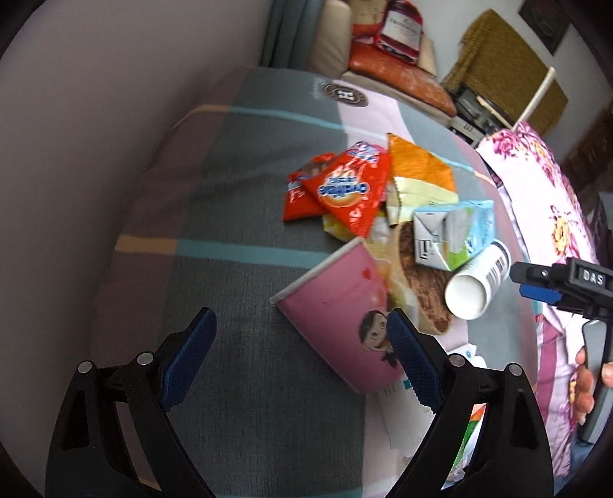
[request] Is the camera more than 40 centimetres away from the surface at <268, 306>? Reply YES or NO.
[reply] NO
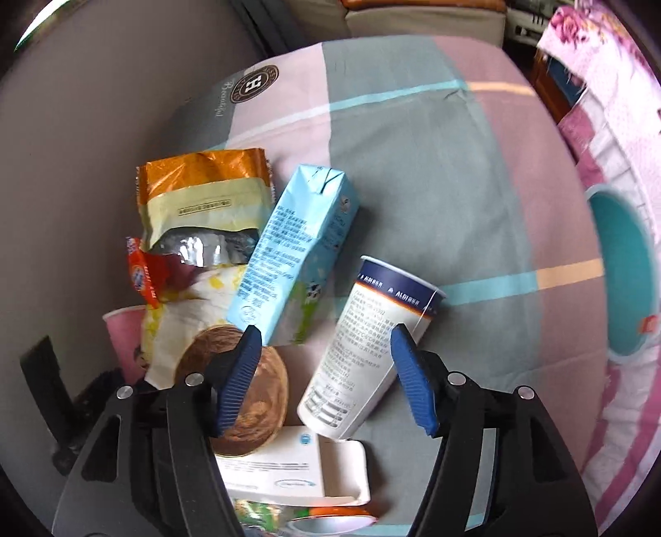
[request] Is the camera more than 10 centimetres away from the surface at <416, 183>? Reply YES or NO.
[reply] YES
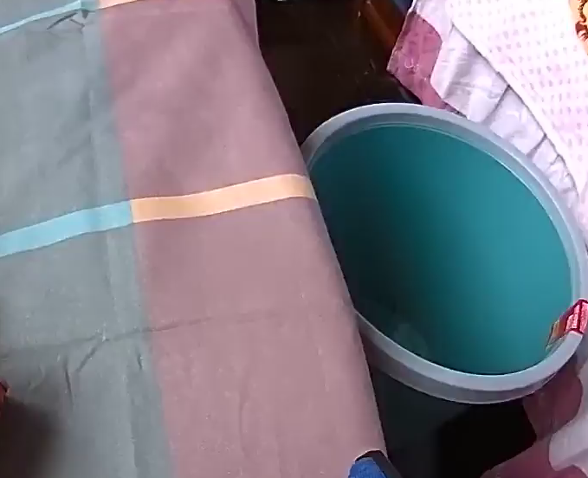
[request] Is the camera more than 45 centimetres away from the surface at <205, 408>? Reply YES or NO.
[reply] NO
